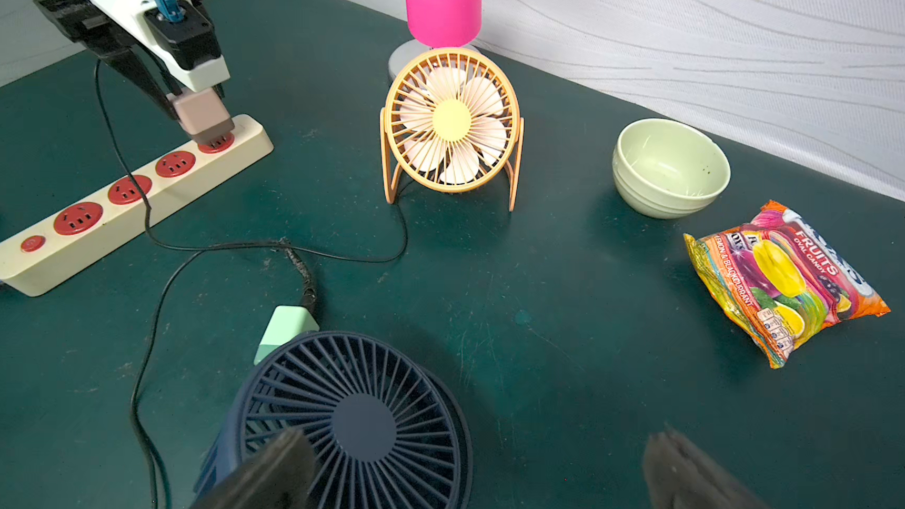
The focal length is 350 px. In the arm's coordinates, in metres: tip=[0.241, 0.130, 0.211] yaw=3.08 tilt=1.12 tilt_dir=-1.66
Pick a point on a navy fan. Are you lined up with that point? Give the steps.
Navy fan: at (362, 430)
Spot straight below the gripper: (459, 500)
Offset right in the image: about -0.055 m
Offset up in the image: about 0.028 m
Image right, in the arm's axes = (cos(yaw), sin(yaw)) = (cos(3.08), sin(3.08)) = (-0.998, 0.062)
Image up, in the arm's axes = (-sin(yaw), cos(yaw)) = (-0.062, -0.998)
Move = offset right * image right + offset up * image up = -0.055 * (-0.998, 0.062) + 0.028 * (-0.062, -0.998) = (0.053, -0.031) m
Target = tip + move = (0.241, 0.130) + (0.053, -0.031) = (0.294, 0.099) m
Distance to move = sqrt(0.053^2 + (-0.031)^2) = 0.061 m
Lined up (within 0.02 m)? 0.061 >= 0.02, so no
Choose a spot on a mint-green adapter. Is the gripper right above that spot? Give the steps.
Mint-green adapter: at (283, 325)
Spot straight below the gripper: (459, 500)
Offset right in the image: about -0.142 m
Offset up in the image: about 0.109 m
Image right, in the arm's axes = (cos(yaw), sin(yaw)) = (cos(3.08), sin(3.08)) = (-0.998, 0.062)
Image up, in the arm's axes = (-sin(yaw), cos(yaw)) = (-0.062, -0.998)
Move = offset right * image right + offset up * image up = -0.142 * (-0.998, 0.062) + 0.109 * (-0.062, -0.998) = (0.135, -0.118) m
Target = tip + move = (0.241, 0.130) + (0.135, -0.118) = (0.376, 0.012) m
Distance to move = sqrt(0.135^2 + (-0.118)^2) = 0.179 m
Lined up (within 0.02 m)? 0.179 >= 0.02, so no
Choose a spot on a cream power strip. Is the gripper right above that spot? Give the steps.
Cream power strip: at (120, 233)
Spot straight below the gripper: (459, 500)
Offset right in the image: about -0.340 m
Offset up in the image: about 0.206 m
Image right, in the arm's axes = (cos(yaw), sin(yaw)) = (cos(3.08), sin(3.08)) = (-0.998, 0.062)
Image up, in the arm's axes = (-sin(yaw), cos(yaw)) = (-0.062, -0.998)
Move = offset right * image right + offset up * image up = -0.340 * (-0.998, 0.062) + 0.206 * (-0.062, -0.998) = (0.327, -0.227) m
Target = tip + move = (0.241, 0.130) + (0.327, -0.227) = (0.568, -0.097) m
Distance to move = sqrt(0.327^2 + (-0.227)^2) = 0.398 m
Lined up (within 0.02 m)? 0.398 >= 0.02, so no
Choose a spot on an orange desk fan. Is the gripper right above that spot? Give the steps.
Orange desk fan: at (451, 117)
Spot straight below the gripper: (459, 500)
Offset right in the image: about -0.016 m
Offset up in the image: about 0.298 m
Image right, in the arm's axes = (cos(yaw), sin(yaw)) = (cos(3.08), sin(3.08)) = (-0.998, 0.062)
Image up, in the arm's axes = (-sin(yaw), cos(yaw)) = (-0.062, -0.998)
Move = offset right * image right + offset up * image up = -0.016 * (-0.998, 0.062) + 0.298 * (-0.062, -0.998) = (-0.003, -0.298) m
Target = tip + move = (0.241, 0.130) + (-0.003, -0.298) = (0.238, -0.168) m
Distance to move = sqrt((-0.003)^2 + (-0.298)^2) = 0.298 m
Lined up (within 0.02 m)? 0.298 >= 0.02, so no
